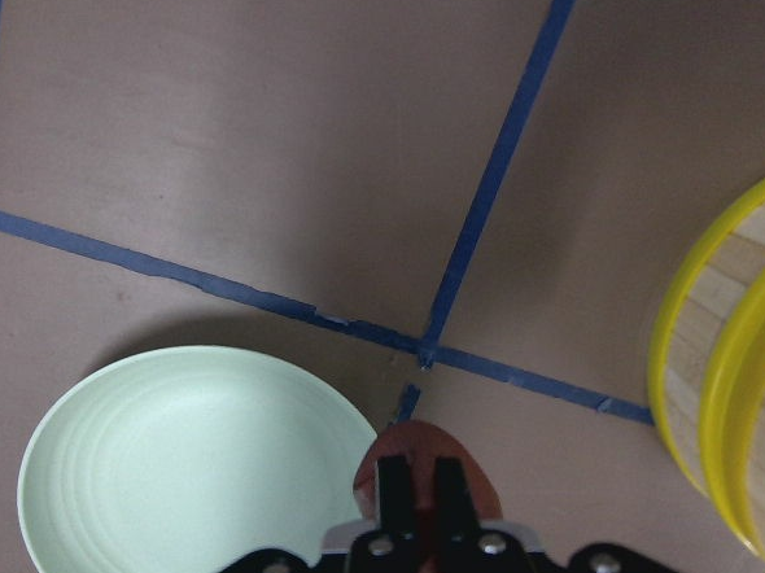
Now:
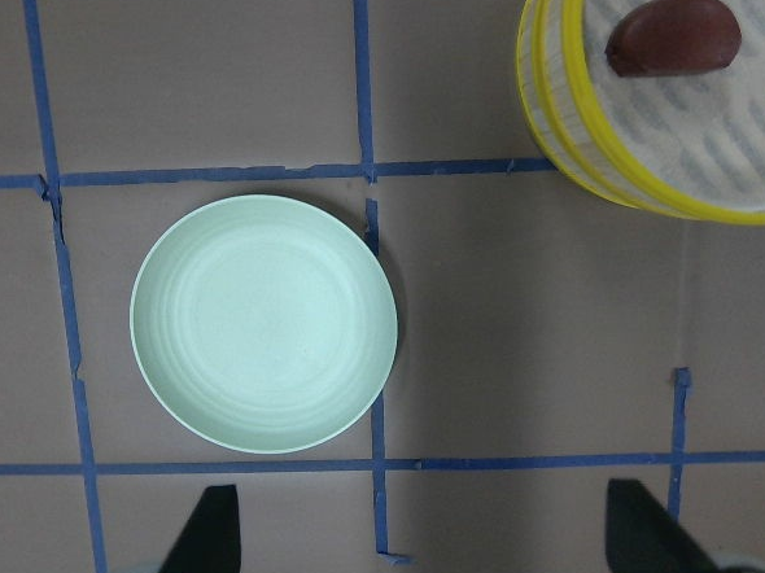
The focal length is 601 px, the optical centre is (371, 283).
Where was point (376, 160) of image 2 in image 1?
[441, 341]
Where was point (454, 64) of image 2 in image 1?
[593, 260]
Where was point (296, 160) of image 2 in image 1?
[335, 305]
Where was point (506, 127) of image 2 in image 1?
[620, 359]
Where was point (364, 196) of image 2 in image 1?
[407, 379]
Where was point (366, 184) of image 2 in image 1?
[415, 366]
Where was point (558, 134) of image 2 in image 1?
[707, 441]
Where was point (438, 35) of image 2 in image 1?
[590, 217]
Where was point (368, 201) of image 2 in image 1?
[409, 387]
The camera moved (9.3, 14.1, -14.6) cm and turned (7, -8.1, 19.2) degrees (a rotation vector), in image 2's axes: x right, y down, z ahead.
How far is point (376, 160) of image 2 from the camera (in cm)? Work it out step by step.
In image 1: (441, 341)
Lens distortion: small
Without the rotation = (441, 341) rotated by (-7, 8.1, -19.2) degrees = (558, 376)
Parallax in y = 376 - 160 = 216 px
Pixels from centre = 376 - 283 = 93 px
Depth = (focal length * move down - pixels from centre * move ahead) / parallax = (601 * 14.1 - 93 * (-14.6)) / 216 = (8474.1 - (-1357.8)) / 216 = 9831.9 / 216 = 45.5 cm
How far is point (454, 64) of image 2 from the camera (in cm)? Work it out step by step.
In image 1: (593, 260)
Lens distortion: small
Without the rotation = (593, 260) rotated by (-7, 8.1, -19.2) degrees = (683, 242)
Parallax in x = 683 - 454 = 229 px
Pixels from centre = 683 - 371 = 312 px
Depth = (focal length * move right - pixels from centre * move ahead) / parallax = (601 * 9.3 - 312 * (-14.6)) / 229 = (5589.3 - (-4555.2)) / 229 = 10144.5 / 229 = 44.3 cm
